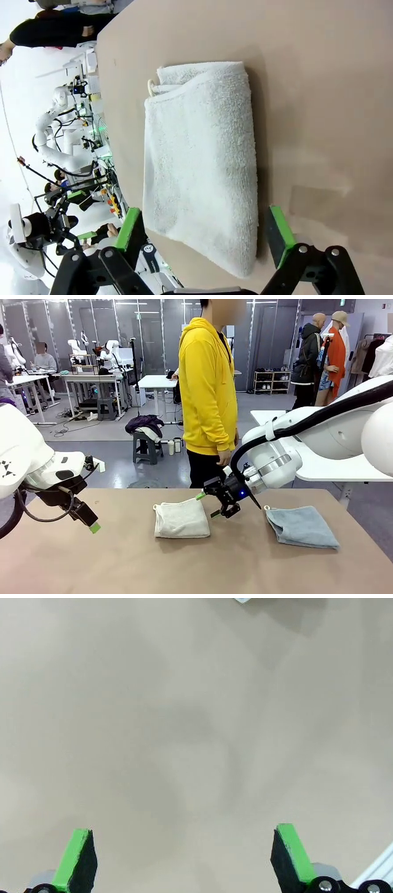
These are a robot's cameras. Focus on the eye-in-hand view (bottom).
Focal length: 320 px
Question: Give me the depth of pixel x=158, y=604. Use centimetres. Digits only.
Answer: 26.6

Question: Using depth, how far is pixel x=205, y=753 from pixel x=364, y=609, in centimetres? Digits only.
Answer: 23.2

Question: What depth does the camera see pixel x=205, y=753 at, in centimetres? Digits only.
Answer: 27.8

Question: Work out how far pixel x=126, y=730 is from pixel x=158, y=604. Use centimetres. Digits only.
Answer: 11.7

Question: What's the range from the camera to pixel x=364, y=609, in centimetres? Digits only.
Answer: 28.9

